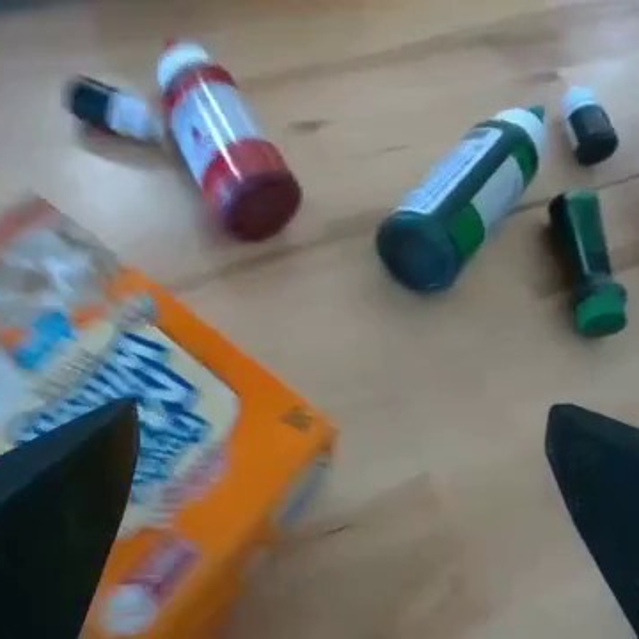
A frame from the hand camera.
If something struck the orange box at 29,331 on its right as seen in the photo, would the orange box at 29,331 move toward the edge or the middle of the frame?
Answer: the edge
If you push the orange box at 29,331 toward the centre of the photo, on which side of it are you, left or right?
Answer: left
